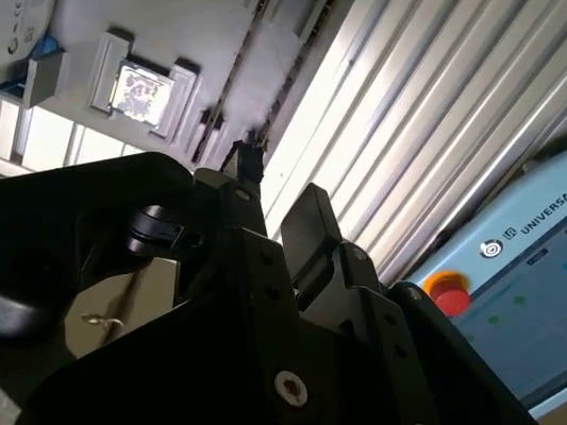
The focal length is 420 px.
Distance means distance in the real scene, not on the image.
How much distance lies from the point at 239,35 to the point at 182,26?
3.8cm

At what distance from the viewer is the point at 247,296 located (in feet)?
0.251

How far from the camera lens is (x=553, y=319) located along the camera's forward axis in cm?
38.1

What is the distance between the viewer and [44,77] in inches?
10.24

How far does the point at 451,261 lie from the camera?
0.342 meters

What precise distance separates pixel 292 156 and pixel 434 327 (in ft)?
0.772

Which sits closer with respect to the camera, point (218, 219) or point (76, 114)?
point (218, 219)

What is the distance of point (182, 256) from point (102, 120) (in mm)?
235

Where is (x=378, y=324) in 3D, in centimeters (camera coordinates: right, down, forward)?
(1.9, 2.3, 8.7)

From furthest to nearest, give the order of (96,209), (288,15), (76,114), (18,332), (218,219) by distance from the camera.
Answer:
(76,114) > (288,15) > (218,219) > (96,209) > (18,332)

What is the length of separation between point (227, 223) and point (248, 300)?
0.029 meters

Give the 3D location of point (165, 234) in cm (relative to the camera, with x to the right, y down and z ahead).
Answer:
(-2.8, 0.5, 9.8)

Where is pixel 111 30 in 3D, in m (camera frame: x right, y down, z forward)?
(-0.113, -0.120, 0.268)

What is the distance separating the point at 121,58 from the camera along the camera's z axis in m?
0.270

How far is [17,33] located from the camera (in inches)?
8.98

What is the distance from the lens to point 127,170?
97mm

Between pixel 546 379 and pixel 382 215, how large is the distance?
0.801ft

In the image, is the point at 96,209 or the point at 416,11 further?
the point at 416,11

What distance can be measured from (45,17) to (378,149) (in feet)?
0.799

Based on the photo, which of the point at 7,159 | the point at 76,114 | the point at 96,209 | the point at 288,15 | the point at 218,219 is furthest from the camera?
the point at 7,159

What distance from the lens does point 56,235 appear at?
73mm

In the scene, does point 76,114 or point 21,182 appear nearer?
point 21,182

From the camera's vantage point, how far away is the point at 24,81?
0.256 m
